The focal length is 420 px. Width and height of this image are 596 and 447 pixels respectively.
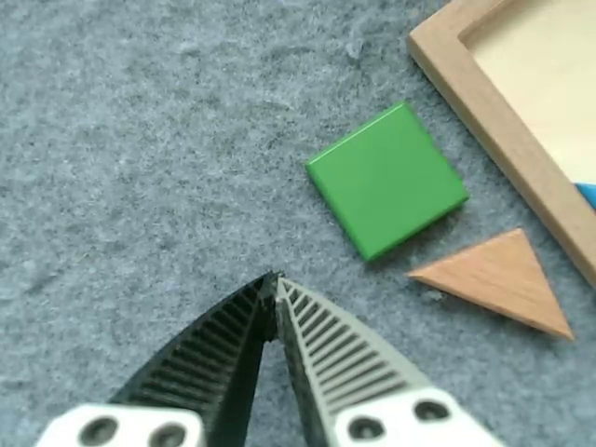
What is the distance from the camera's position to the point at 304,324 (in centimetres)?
10.2

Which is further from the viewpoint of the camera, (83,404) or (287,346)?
(83,404)

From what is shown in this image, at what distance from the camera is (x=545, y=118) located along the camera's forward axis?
12.5cm

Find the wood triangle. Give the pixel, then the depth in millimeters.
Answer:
(493, 281), 117 millimeters

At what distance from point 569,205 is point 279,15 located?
0.342 feet

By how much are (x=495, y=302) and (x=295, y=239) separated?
60 millimetres

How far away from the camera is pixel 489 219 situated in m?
0.13

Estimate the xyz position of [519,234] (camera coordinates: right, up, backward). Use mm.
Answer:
(62, -3, -118)

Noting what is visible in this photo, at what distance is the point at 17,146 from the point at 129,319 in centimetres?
7.1

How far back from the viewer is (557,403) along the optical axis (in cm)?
12.3

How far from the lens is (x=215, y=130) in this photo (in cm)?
13.7

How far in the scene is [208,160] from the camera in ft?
0.45

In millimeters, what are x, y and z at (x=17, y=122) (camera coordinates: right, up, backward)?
(-96, 35, -144)

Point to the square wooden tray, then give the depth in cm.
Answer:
[493,107], 12.1 cm

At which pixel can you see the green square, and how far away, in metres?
(387, 180), 0.122 metres

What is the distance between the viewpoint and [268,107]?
5.34 inches

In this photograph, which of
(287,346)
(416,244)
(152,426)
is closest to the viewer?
(152,426)

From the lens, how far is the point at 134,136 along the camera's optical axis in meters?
0.14

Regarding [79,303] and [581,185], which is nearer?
[581,185]

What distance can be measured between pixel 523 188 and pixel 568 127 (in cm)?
2.4
